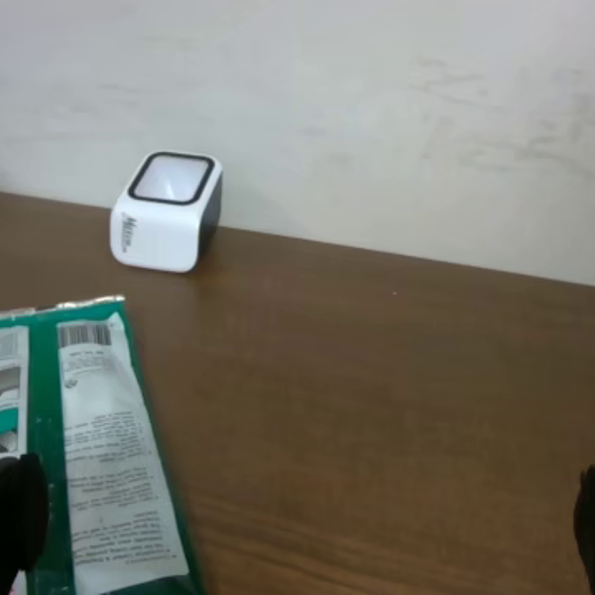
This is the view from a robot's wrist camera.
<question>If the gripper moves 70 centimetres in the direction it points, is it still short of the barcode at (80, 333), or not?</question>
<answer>Nope</answer>
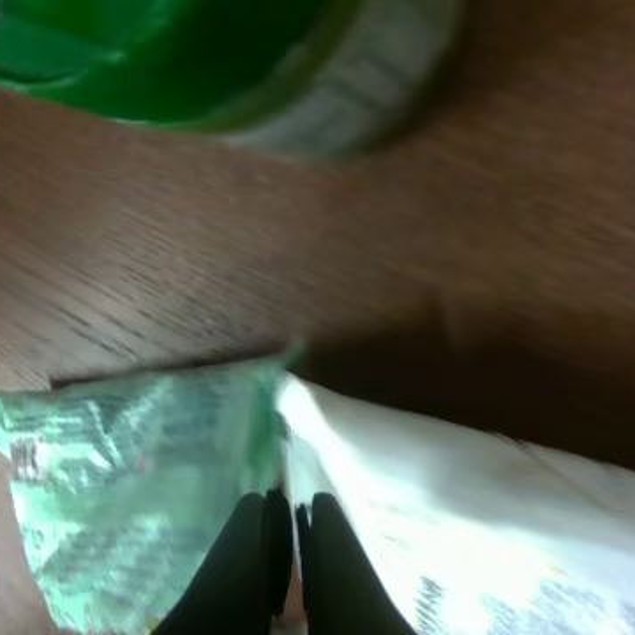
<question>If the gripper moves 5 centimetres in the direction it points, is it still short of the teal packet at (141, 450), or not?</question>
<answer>Yep</answer>
